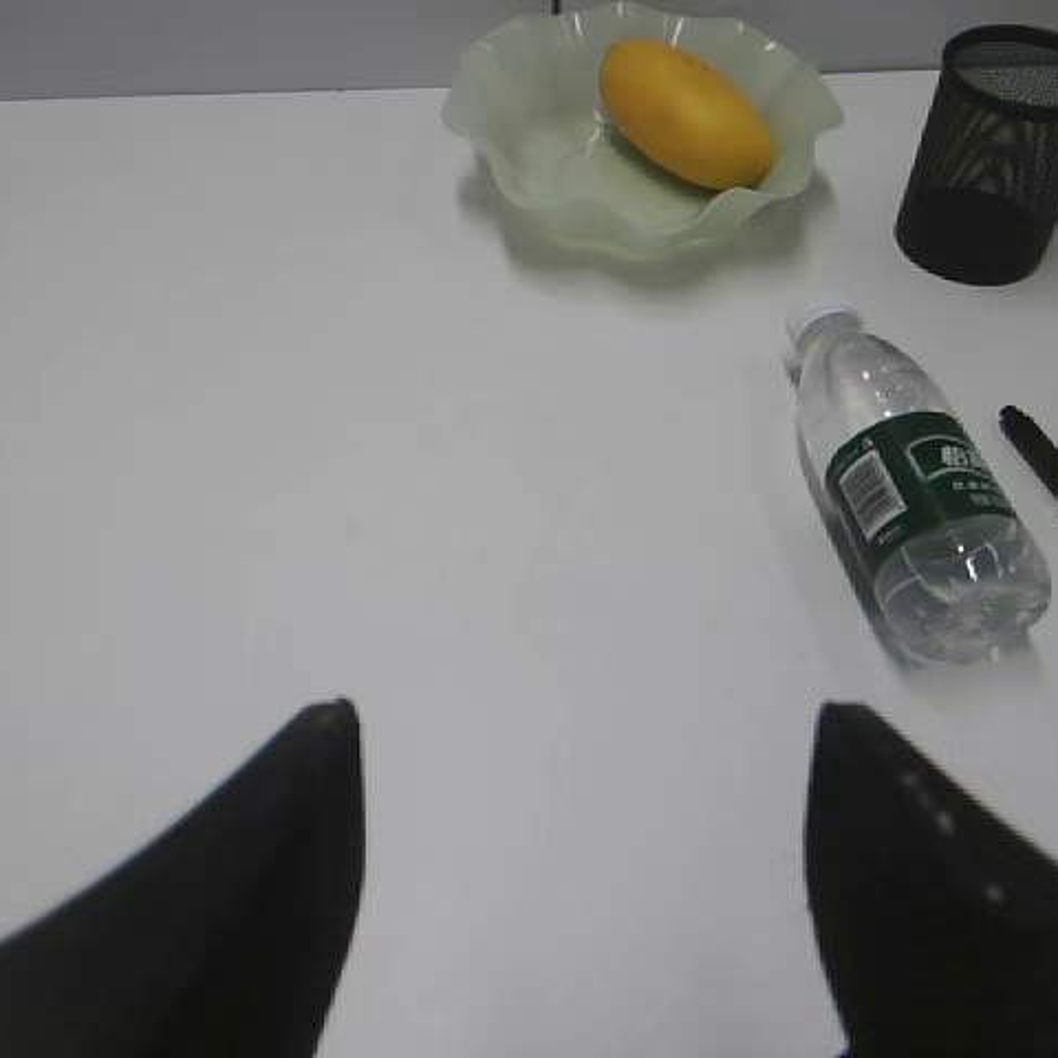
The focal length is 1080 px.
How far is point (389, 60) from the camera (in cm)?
67.2
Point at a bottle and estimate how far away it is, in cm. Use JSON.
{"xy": [918, 505], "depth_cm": 39.8}
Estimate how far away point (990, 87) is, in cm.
54.5
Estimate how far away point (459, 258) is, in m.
0.57
